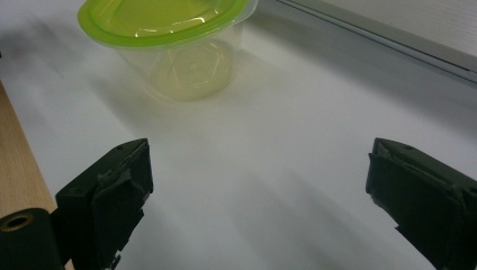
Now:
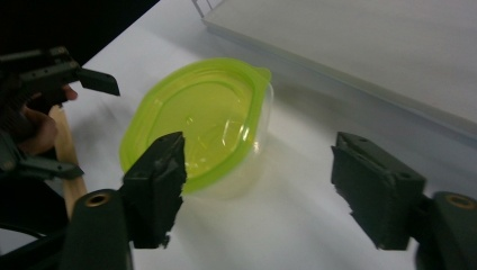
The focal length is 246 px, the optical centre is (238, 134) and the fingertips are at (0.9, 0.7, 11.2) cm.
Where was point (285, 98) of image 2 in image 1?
[258, 23]
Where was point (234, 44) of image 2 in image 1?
out of view
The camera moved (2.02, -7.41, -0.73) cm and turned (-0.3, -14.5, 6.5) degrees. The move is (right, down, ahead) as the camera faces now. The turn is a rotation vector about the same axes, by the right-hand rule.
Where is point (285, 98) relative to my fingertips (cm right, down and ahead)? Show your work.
Match in image 1: (258, 23)
Lens distortion: small
With the camera's turn undone = (258, 23) rotated by (0.3, 14.5, -6.5) degrees = (310, 11)
Disparity in y = 11 - 98 = -87 px
Pixels from centre = 11 - 134 = -123 px
Depth = (focal length * move down - pixels from centre * move ahead) / disparity = (246 * (-7.41) - (-123) * (-0.73)) / (-87) = (-1822.86 - 89.79) / (-87) = -1912.65 / (-87) = 22.0 cm
Right of the camera = (x - centre x) * depth / focal length = (285 - 238) * 22.0 / 246 = 4.2 cm
Down from the camera = (y - centre y) * depth / focal length = (98 - 134) * 22.0 / 246 = -3.2 cm
Offset = (right, down, depth) - fingertips = (4.2, -3.2, 22.0) - (0.9, 0.7, 11.2) = (3.3, -3.9, 10.8) cm
Between the fingers? no
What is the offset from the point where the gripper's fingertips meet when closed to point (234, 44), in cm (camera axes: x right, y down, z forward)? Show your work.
Match in image 1: out of view, so can't triangulate
Depth ≈ 28.6 cm
Right of the camera ≈ -0.4 cm
Down from the camera ≈ -10.6 cm
Offset = (right, down, depth) - fingertips = (-0.4, -10.6, 28.6) - (0.9, 0.7, 11.2) = (-1.3, -11.3, 17.4) cm
Between the fingers? no
